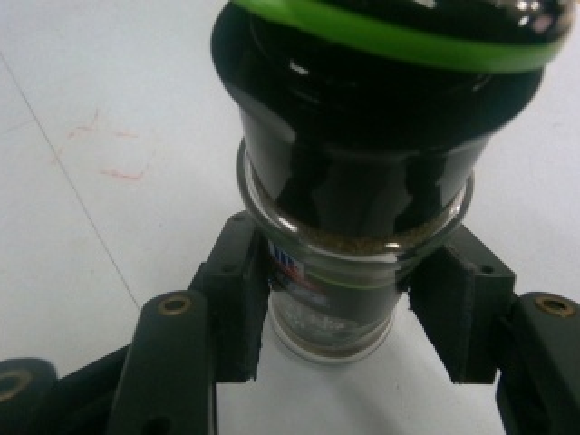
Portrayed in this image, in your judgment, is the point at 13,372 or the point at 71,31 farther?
the point at 71,31

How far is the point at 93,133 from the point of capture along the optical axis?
0.18m

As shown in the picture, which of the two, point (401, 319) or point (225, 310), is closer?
point (225, 310)

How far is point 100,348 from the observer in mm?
131

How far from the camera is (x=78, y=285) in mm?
143

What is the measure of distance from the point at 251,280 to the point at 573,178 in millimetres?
159

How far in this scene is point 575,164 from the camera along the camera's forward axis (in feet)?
0.55

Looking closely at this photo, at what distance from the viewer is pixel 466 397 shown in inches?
4.69

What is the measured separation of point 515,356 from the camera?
2.53 inches

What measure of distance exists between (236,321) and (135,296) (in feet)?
0.27

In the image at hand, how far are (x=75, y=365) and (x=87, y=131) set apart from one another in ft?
0.35

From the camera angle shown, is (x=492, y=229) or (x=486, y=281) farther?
(x=492, y=229)

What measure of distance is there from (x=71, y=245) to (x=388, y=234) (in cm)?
13.6

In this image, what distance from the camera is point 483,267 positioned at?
72mm

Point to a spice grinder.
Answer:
(374,136)

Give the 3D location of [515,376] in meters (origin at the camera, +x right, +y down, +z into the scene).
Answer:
(0.037, 0.026, 0.064)

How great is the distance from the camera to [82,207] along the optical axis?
0.529 ft

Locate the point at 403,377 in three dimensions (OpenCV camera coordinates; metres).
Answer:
(0.036, 0.051, 0.123)
